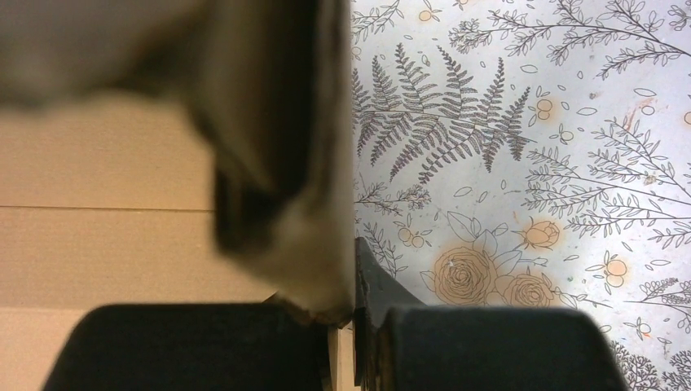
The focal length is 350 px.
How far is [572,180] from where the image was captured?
0.22m

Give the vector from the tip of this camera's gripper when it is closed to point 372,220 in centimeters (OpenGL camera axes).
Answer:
(1.8, 0.3, -11.0)

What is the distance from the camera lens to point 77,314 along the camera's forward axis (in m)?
0.20

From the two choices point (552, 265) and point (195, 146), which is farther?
point (552, 265)

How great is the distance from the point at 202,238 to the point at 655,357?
270 mm

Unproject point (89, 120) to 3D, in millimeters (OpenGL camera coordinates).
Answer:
(-142, 43, -191)

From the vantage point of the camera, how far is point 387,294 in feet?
0.28

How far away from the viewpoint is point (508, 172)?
23.3 centimetres

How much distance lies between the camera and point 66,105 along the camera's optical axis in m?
0.19

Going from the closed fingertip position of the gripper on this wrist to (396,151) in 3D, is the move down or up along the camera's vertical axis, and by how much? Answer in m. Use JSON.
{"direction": "up", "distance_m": 0.053}

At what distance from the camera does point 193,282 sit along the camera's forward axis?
0.20 meters

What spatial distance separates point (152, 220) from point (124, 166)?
3.4 cm

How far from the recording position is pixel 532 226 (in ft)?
0.74

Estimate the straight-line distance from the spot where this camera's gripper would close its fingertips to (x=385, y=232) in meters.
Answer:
0.11

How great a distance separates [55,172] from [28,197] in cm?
2.4

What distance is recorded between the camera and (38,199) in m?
0.20

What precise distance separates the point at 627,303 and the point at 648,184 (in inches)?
2.84

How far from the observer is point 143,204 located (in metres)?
0.20

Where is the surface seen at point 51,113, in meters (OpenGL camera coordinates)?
(-0.162, 0.047, -0.189)

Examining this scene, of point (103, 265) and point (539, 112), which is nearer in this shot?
point (103, 265)

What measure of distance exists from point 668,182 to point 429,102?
15.1 cm

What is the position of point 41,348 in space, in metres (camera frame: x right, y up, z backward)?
(-0.182, -0.088, -0.207)

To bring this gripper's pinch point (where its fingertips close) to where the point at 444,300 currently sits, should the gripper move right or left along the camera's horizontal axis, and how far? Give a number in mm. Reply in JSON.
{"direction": "right", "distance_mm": 66}

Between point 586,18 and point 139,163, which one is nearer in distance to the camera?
point 139,163

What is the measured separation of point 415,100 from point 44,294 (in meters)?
0.27
